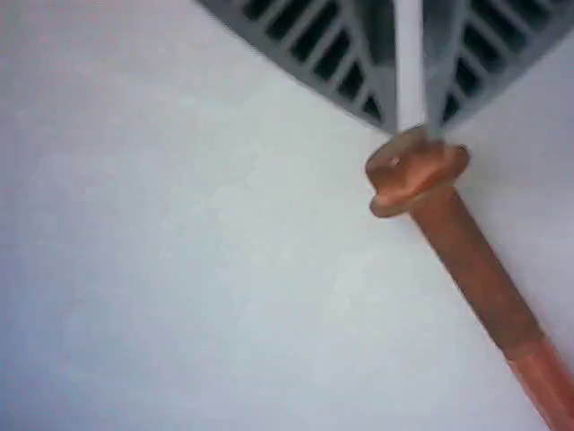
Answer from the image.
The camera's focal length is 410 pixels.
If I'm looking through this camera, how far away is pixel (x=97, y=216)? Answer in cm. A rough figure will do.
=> 16
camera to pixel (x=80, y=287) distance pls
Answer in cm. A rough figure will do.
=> 16
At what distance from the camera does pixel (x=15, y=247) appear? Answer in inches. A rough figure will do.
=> 6
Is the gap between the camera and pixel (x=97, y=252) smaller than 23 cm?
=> Yes.
